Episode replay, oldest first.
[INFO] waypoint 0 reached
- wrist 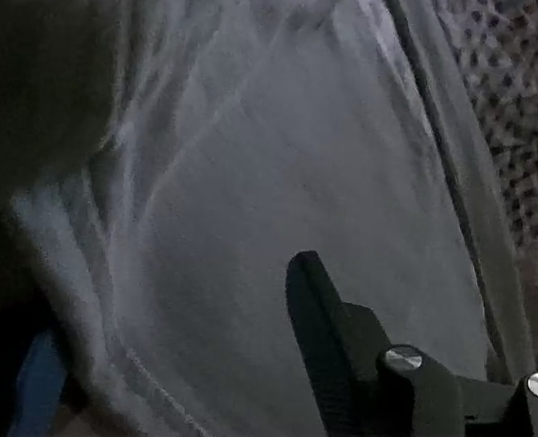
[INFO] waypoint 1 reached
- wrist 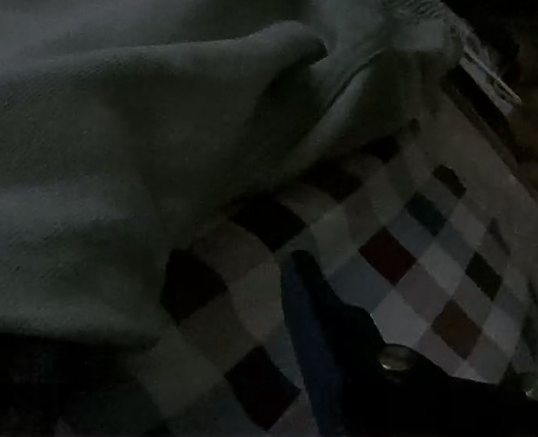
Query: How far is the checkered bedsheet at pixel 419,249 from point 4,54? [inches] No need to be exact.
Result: 8 inches.
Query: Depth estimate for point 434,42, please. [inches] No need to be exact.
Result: 12 inches.
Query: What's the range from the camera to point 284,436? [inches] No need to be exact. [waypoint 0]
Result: 7 inches.
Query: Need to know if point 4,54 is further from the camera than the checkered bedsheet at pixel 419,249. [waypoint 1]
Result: Nope.
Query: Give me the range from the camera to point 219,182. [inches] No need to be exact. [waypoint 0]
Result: 6 inches.
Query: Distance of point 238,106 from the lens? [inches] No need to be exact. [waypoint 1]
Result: 7 inches.
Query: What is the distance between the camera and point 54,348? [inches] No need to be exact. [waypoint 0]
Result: 3 inches.
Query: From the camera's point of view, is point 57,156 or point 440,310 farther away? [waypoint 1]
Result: Point 440,310.
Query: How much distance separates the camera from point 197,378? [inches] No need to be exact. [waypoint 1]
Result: 6 inches.
